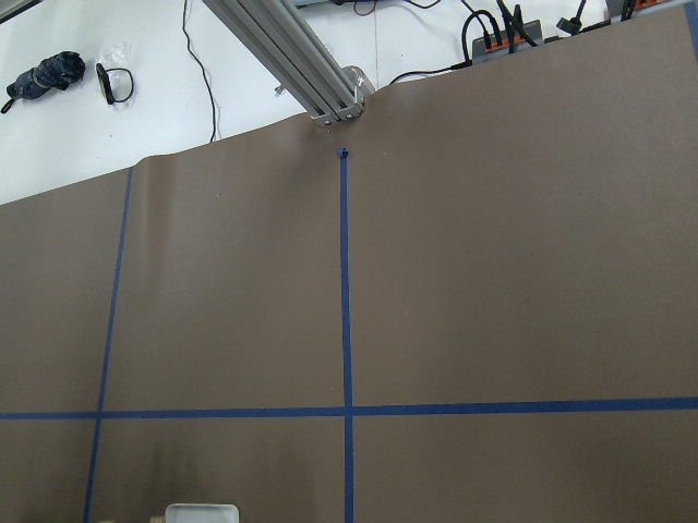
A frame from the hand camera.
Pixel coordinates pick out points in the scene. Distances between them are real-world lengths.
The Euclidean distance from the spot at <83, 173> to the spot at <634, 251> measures 105 centimeters.
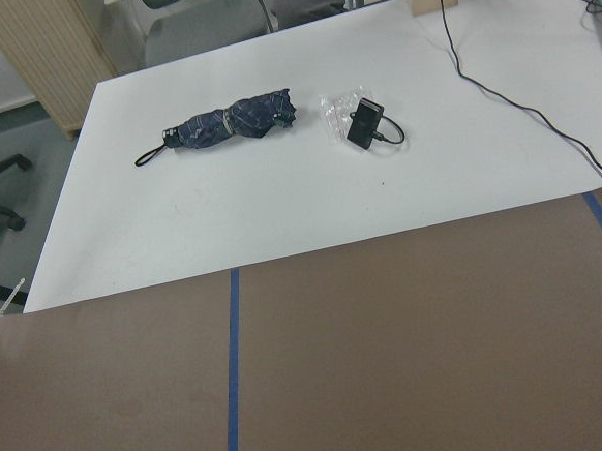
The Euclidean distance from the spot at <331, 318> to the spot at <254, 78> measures 65 centimeters.
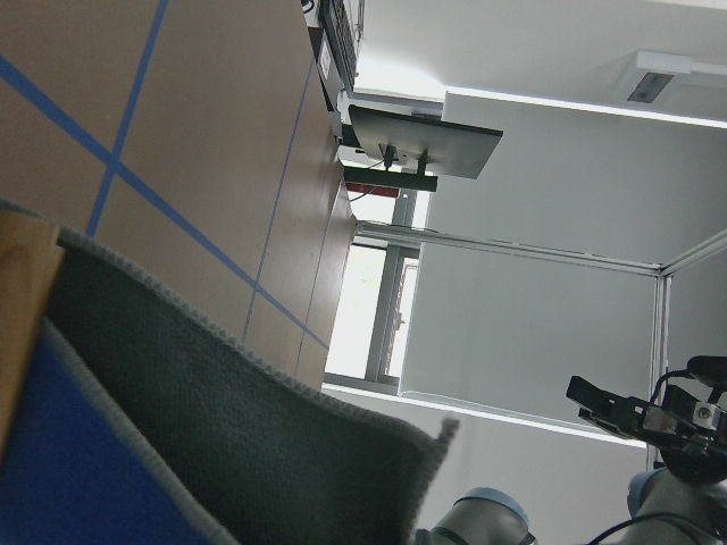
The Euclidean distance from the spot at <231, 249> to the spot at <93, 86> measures 31 centimeters.
